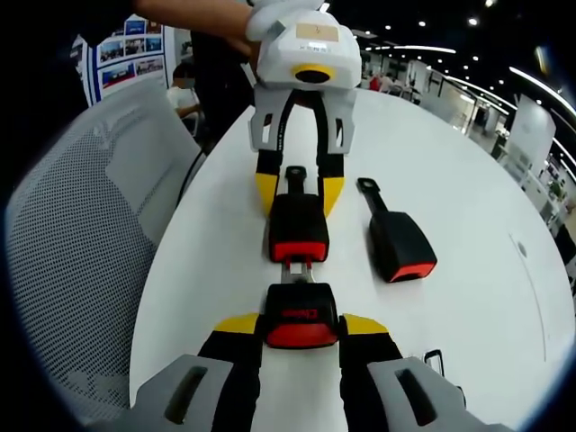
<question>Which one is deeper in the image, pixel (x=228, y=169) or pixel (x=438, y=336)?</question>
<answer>pixel (x=228, y=169)</answer>
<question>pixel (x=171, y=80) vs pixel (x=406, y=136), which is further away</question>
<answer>pixel (x=171, y=80)</answer>
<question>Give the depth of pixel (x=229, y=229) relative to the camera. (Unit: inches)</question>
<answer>7.8 inches</answer>
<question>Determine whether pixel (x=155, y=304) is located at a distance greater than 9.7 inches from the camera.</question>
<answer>no</answer>
